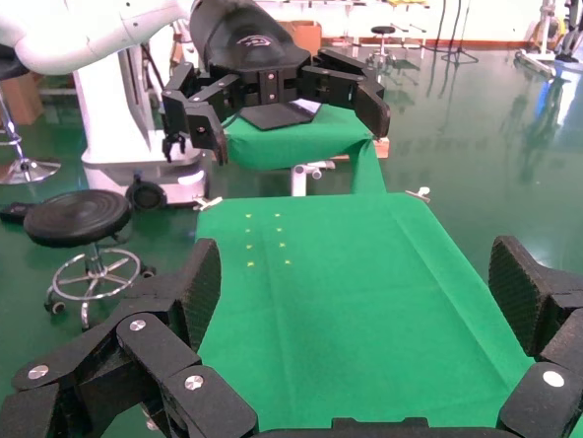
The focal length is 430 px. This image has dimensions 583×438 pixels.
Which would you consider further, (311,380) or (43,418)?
(311,380)

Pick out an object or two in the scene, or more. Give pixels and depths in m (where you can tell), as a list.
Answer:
- stool (85, 221)
- green cloth (352, 268): 0.849 m

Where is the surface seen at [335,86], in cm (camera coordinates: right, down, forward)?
(3.2, -9.4, 30.4)

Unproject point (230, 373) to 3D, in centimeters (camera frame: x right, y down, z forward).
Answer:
(-9.0, 23.2, 65.2)

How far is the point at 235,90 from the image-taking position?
0.996 ft

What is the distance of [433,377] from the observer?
0.626 m

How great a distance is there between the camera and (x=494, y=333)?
0.684 metres

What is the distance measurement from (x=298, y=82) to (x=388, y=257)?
2.011 feet

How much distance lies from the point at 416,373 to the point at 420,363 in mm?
21

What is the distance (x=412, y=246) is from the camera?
89.4 cm

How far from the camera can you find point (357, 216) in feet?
3.291

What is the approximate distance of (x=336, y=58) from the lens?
309 mm

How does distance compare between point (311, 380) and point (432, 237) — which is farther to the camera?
point (432, 237)

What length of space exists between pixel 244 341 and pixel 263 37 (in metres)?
0.514

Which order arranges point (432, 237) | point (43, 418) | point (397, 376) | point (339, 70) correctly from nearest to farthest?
point (43, 418), point (339, 70), point (397, 376), point (432, 237)

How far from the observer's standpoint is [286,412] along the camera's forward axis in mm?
594

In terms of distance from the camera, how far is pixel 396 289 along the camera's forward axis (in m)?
0.790

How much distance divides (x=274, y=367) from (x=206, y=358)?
4.25 inches
